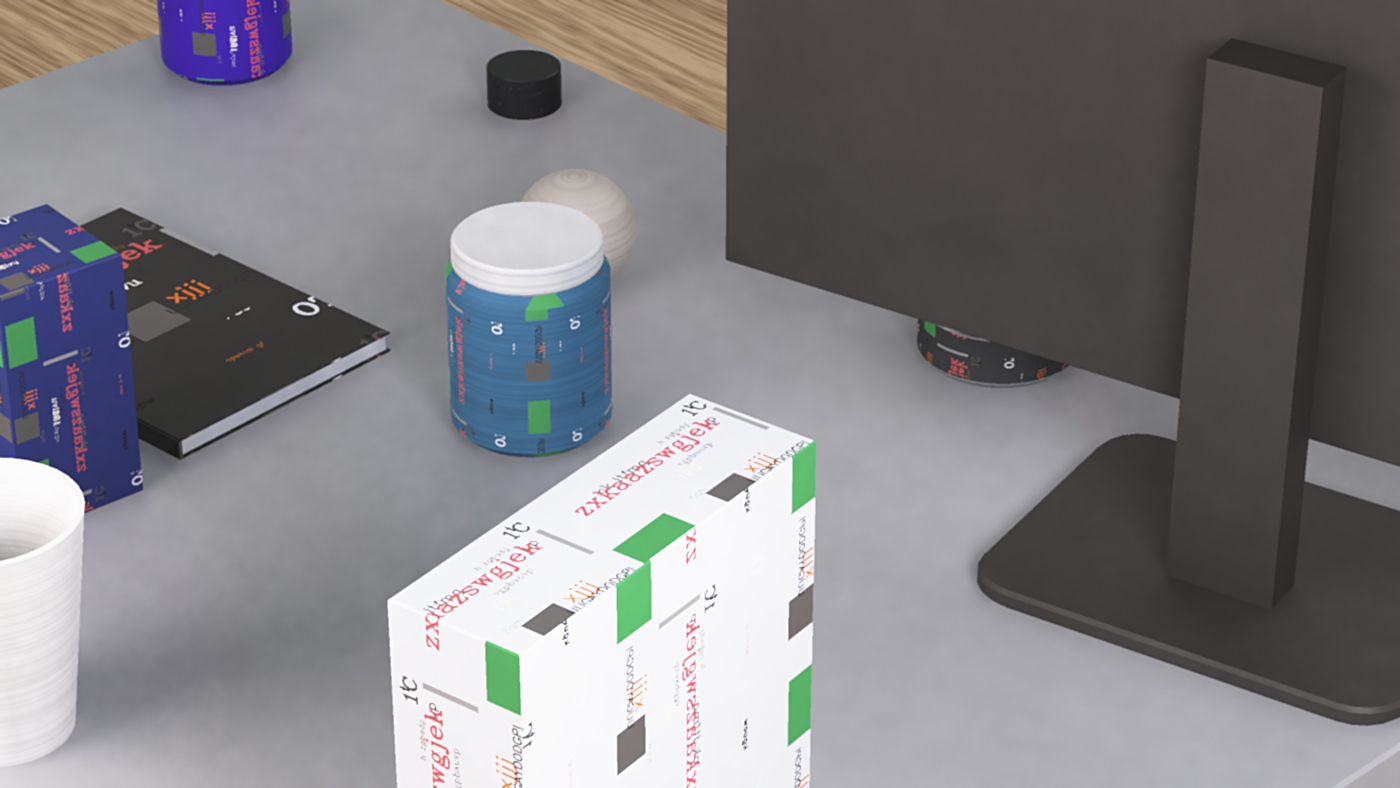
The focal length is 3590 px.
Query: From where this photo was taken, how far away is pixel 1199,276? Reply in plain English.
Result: From the lens, pixel 1199,276 is about 1.62 meters away.
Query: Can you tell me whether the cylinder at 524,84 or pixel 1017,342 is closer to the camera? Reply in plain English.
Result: Of the cylinder at 524,84 and pixel 1017,342, the lower depth value goes to pixel 1017,342.
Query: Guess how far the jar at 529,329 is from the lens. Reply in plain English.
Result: The z-distance from the camera to the jar at 529,329 is 1.77 meters.
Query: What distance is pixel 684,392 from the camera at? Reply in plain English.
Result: Along the camera's viewing axis, pixel 684,392 is 1.87 meters out.
